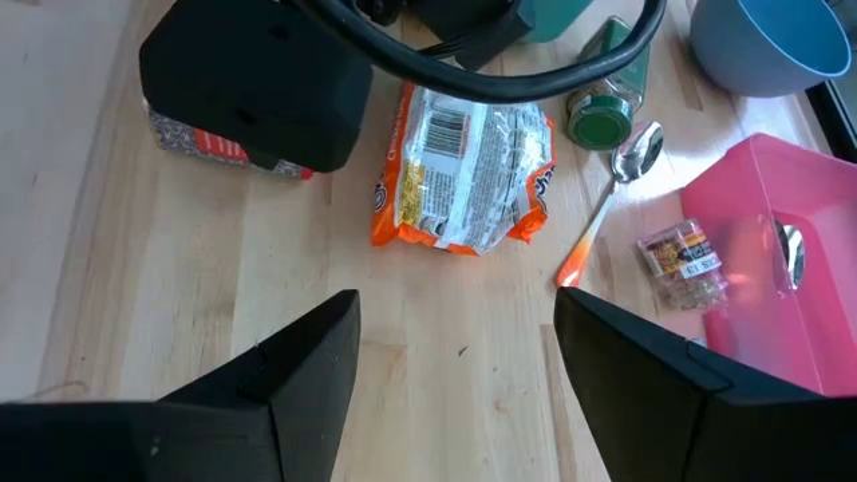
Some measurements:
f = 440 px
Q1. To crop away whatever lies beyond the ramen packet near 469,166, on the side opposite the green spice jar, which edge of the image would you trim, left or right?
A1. left

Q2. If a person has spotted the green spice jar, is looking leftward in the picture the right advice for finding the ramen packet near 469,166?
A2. yes

